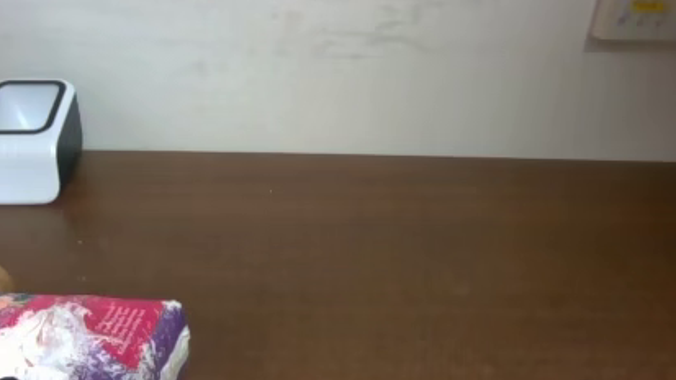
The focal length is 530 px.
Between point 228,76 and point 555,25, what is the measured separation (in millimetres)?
360

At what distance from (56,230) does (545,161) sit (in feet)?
1.79

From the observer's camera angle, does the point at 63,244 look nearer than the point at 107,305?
No

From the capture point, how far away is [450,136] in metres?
0.65

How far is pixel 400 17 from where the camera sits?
22.87 inches

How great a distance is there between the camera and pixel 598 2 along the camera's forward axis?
0.59 metres

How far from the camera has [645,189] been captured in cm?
61.2

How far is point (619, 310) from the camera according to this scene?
0.41m

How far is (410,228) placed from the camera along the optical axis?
19.57 inches

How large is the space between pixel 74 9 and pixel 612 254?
57.4 centimetres

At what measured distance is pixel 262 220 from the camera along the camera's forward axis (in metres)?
0.49

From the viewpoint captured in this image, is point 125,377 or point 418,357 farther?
point 418,357

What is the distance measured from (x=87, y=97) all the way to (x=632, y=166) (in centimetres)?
64.6

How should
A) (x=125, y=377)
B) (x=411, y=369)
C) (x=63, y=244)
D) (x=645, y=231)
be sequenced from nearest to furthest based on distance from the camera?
1. (x=125, y=377)
2. (x=411, y=369)
3. (x=63, y=244)
4. (x=645, y=231)

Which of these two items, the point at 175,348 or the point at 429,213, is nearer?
the point at 175,348

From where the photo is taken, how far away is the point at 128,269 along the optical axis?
0.41 meters

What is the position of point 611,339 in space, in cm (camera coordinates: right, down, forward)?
(18.9, 10.4, 38.0)

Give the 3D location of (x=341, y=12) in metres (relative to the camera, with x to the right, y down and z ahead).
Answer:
(0.002, -0.187, 0.572)

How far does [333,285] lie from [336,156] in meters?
0.26

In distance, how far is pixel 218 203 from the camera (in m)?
0.52

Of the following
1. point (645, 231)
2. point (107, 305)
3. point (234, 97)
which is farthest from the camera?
point (234, 97)

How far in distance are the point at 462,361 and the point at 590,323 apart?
112 mm

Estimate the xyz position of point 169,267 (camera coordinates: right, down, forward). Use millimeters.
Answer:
(-136, 62, 414)
